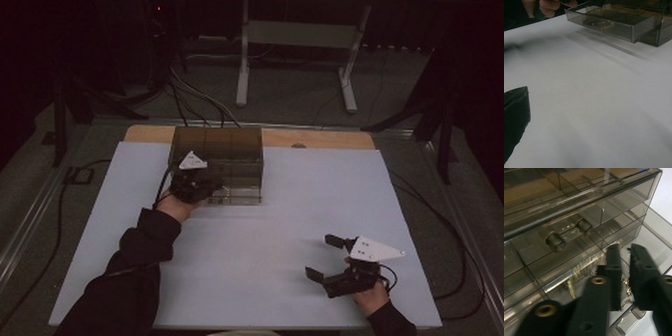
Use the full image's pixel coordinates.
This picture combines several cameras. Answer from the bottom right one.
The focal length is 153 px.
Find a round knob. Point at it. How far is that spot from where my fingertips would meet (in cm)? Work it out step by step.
Where the fingertips would meet: pixel (623, 262), depth ≈ 11.4 cm
Round knob: pixel (554, 239), depth ≈ 10.3 cm
Ahead = object depth − fingertip depth = 10.3 − 11.4 = -1.1 cm
Right of the fingertips ≈ -4.8 cm
Down from the fingertips ≈ -1.6 cm
Straight-line distance = √(ahead² + right² + down²) = √((-1.1)² + (-4.8)² + (-1.6)²) = 5.2 cm
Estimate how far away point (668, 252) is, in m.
0.230
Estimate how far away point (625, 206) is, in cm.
15.1
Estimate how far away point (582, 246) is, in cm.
14.1
